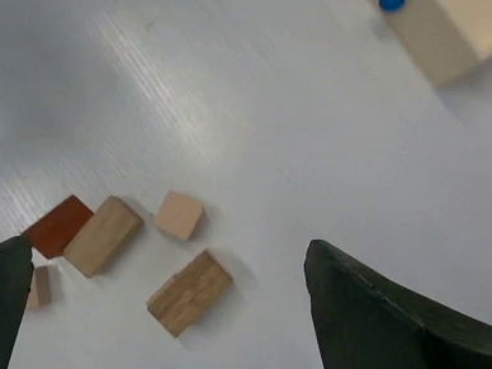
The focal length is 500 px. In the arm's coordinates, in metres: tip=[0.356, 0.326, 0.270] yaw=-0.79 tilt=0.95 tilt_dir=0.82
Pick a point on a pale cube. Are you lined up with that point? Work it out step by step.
Pale cube: pixel (179, 214)
Where the gripper would land, going straight down: (198, 234)
Error right in the picture: about -0.014 m
Error up in the picture: about 0.015 m
Picture right, in the arm's axes = (cos(yaw), sin(yaw)) = (cos(-0.79), sin(-0.79)) = (0.704, -0.710)
Picture up, in the arm's axes = (-sin(yaw), cos(yaw)) = (0.710, 0.704)
Move = error right * picture right + error up * picture up = -0.014 * (0.704, -0.710) + 0.015 * (0.710, 0.704) = (0.001, 0.020) m
Goal = tip + move = (0.356, 0.326) + (0.001, 0.020) = (0.357, 0.346) m
Distance to move = sqrt(0.001^2 + 0.020^2) = 0.02002 m
Lined up (within 0.02 m)? 0.02002 >= 0.02, so no
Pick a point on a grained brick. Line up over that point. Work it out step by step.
Grained brick: pixel (190, 292)
Where the gripper would land, going straight down: (198, 234)
Error right in the picture: about -0.004 m
Error up in the picture: about -0.041 m
Picture right, in the arm's axes = (cos(yaw), sin(yaw)) = (cos(-0.79), sin(-0.79)) = (0.704, -0.710)
Picture up, in the arm's axes = (-sin(yaw), cos(yaw)) = (0.710, 0.704)
Move = error right * picture right + error up * picture up = -0.004 * (0.704, -0.710) + (-0.041) * (0.710, 0.704) = (-0.032, -0.026) m
Goal = tip + move = (0.356, 0.326) + (-0.032, -0.026) = (0.324, 0.300) m
Distance to move = sqrt((-0.032)^2 + (-0.026)^2) = 0.041 m
Lined up to begin with (within 0.02 m)? 0.041 >= 0.02, so no
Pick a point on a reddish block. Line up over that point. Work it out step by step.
Reddish block: pixel (57, 226)
Where the gripper would land, going straight down: (198, 234)
Error right in the picture: about -0.108 m
Error up in the picture: about 0.006 m
Picture right, in the arm's axes = (cos(yaw), sin(yaw)) = (cos(-0.79), sin(-0.79)) = (0.704, -0.710)
Picture up, in the arm's axes = (-sin(yaw), cos(yaw)) = (0.710, 0.704)
Move = error right * picture right + error up * picture up = -0.108 * (0.704, -0.710) + 0.006 * (0.710, 0.704) = (-0.072, 0.081) m
Goal = tip + move = (0.356, 0.326) + (-0.072, 0.081) = (0.284, 0.407) m
Distance to move = sqrt((-0.072)^2 + 0.081^2) = 0.108 m
Lined up to begin with (within 0.02 m)? 0.108 >= 0.02, so no
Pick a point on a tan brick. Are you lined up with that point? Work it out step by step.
Tan brick: pixel (104, 233)
Where the gripper would land, going straight down: (198, 234)
Error right in the picture: about -0.070 m
Error up in the picture: about 0.000 m
Picture right, in the arm's axes = (cos(yaw), sin(yaw)) = (cos(-0.79), sin(-0.79)) = (0.704, -0.710)
Picture up, in the arm's axes = (-sin(yaw), cos(yaw)) = (0.710, 0.704)
Move = error right * picture right + error up * picture up = -0.070 * (0.704, -0.710) + 0.000 * (0.710, 0.704) = (-0.049, 0.050) m
Goal = tip + move = (0.356, 0.326) + (-0.049, 0.050) = (0.307, 0.376) m
Distance to move = sqrt((-0.049)^2 + 0.050^2) = 0.070 m
Lined up (within 0.02 m)? 0.070 >= 0.02, so no
